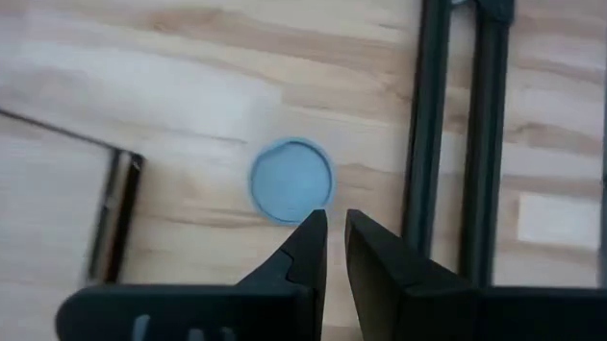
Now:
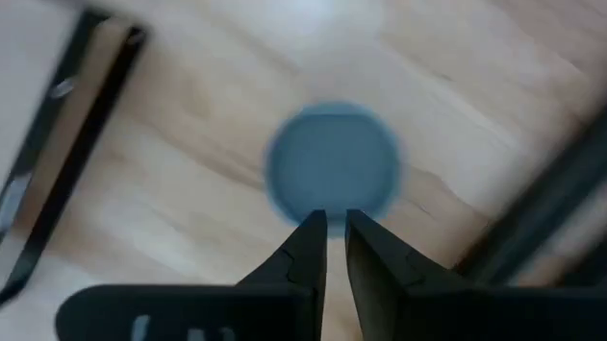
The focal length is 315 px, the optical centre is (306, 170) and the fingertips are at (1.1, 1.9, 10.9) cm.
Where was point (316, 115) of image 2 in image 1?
[267, 153]
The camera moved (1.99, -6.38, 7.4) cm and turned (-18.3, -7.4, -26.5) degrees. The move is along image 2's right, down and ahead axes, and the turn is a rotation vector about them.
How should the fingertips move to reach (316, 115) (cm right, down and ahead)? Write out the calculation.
Same point in image 1: (267, 153)
Lens distortion: small
Without the rotation = (267, 153) rotated by (18.3, 7.4, 26.5) degrees = (342, 43)
Parallax in y = 43 − 115 = -72 px
Pixels from centre = 43 − 170 = -127 px
Depth = (focal length × move down − pixels from centre × move ahead) / parallax = (315 × (-6.38) − (-127) × 7.4) / (-72) = (-2009.7 − (-939.8)) / (-72) = -1069.9 / (-72) = 14.9 cm
Right of the camera = (x − centre x) × depth / focal length = (316 − 306) × 14.9 / 315 = 0.5 cm
Down from the camera = (y − centre y) × depth / focal length = (115 − 170) × 14.9 / 315 = -2.6 cm
From the fingertips = (right, down, depth) − fingertips = (0.5, -2.6, 14.9) − (1.1, 1.9, 10.9) = (-0.6, -4.5, 4.0) cm
Between the fingers? no
